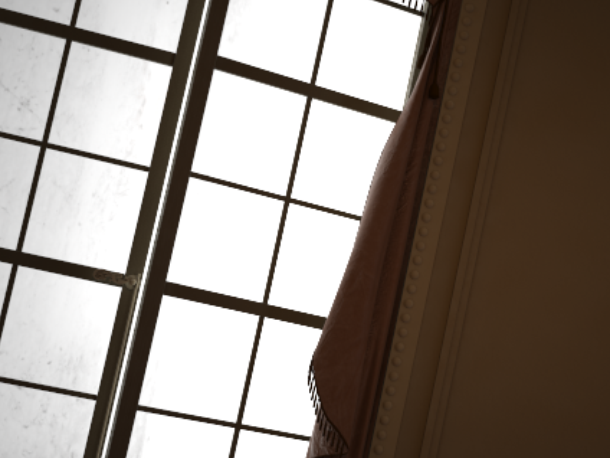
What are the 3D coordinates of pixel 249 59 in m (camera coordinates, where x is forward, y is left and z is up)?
(3.53, 0.15, 0.46)

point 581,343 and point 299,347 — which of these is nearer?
point 581,343

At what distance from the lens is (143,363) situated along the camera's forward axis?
3382 mm

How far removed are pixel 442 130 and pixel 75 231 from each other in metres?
1.02

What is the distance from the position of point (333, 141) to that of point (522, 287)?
2.25 feet

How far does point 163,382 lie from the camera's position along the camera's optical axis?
342 centimetres

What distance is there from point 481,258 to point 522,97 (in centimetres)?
45

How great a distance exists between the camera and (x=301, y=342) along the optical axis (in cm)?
354

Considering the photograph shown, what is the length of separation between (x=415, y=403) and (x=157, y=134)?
1.01 m

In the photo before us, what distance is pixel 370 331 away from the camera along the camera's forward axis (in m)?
3.30

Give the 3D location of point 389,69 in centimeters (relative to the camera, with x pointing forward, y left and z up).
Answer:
(366, -24, 45)

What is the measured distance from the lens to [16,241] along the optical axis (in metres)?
3.49

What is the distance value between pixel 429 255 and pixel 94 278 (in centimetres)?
90

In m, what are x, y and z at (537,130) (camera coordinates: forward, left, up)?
(3.38, -0.62, 0.26)

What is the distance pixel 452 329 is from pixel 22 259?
3.78 feet

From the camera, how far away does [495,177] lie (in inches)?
133

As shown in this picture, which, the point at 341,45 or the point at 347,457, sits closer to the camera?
the point at 347,457

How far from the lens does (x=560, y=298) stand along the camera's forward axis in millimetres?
3309

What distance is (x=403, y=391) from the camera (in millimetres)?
3320

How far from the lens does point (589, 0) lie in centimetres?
341

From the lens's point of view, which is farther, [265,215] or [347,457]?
[265,215]
